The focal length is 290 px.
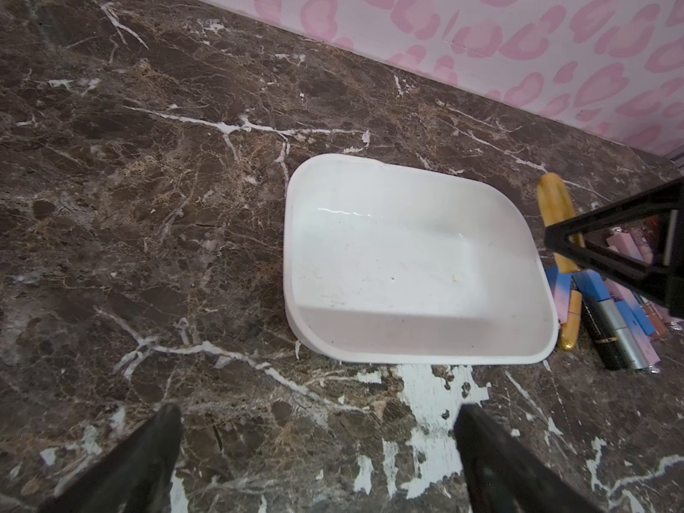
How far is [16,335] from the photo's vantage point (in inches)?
7.26

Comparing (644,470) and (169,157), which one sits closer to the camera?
(169,157)

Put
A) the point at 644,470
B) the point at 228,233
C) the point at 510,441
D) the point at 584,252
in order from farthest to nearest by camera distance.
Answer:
1. the point at 644,470
2. the point at 228,233
3. the point at 584,252
4. the point at 510,441

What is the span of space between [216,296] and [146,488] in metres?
0.178

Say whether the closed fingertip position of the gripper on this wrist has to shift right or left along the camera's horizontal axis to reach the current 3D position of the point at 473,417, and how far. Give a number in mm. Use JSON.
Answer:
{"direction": "right", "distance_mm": 49}

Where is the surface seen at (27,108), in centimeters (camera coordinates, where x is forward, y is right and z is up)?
(24.4, -29.4, 13.0)

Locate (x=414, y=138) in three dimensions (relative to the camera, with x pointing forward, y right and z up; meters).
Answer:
(0.407, 0.099, 0.153)

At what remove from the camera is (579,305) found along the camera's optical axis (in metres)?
0.358

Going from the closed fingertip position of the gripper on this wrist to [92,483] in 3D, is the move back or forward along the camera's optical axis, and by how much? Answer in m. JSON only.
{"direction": "back", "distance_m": 0.038}

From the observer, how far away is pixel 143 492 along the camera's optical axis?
7.3 cm

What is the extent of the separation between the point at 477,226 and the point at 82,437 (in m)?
0.387

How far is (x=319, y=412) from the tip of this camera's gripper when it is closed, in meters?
0.156

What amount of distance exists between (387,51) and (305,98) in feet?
0.655

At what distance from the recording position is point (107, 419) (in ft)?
0.611

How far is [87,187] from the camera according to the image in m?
0.237

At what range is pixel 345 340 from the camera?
0.852 ft

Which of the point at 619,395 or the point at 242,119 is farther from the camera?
the point at 619,395

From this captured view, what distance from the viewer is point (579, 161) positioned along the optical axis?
1.718ft

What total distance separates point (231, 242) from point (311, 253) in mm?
76

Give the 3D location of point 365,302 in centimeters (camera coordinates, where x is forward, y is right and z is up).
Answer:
(28.0, 2.1, -4.1)

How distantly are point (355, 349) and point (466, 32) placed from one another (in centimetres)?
48.1

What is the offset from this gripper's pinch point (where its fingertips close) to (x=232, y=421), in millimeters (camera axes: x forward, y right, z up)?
(116, -75, -66)

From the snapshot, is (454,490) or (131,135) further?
(131,135)

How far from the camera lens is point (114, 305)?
212 mm

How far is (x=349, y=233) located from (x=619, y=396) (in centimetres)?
35.0

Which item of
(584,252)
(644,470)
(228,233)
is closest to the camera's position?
(584,252)

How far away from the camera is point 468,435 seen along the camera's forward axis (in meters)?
0.098
